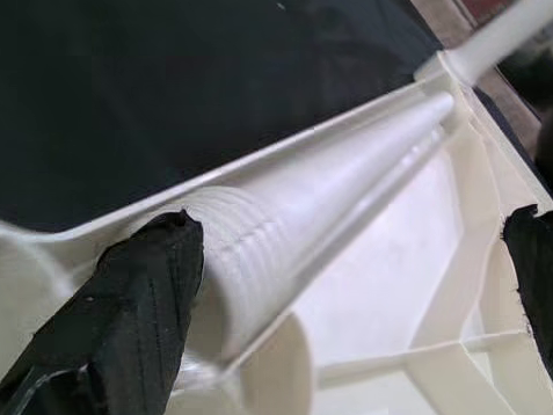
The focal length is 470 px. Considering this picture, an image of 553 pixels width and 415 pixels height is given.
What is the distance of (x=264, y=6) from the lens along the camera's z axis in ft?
1.01

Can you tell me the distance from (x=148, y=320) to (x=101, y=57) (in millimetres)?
147

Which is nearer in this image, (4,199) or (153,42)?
(4,199)

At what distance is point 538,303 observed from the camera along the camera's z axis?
0.09 m

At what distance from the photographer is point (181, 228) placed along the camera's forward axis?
3.82 inches

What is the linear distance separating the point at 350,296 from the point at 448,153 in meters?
0.23

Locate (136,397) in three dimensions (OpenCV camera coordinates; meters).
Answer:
(-0.021, 0.028, 0.073)

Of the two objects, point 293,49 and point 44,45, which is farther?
point 293,49

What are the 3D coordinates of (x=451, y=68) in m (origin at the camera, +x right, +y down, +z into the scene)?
(0.171, -0.135, 0.436)

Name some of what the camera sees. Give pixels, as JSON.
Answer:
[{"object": "loose white leg", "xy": [327, 186]}]

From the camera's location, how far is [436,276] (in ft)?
0.85

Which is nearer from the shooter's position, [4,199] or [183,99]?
[4,199]

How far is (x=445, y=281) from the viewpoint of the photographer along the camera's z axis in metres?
0.26

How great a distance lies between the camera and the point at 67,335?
65mm

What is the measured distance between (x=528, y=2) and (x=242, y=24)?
28.8cm

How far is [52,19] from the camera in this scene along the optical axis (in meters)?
0.18

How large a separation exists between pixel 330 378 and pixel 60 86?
144 millimetres

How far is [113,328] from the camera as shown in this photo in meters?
0.07
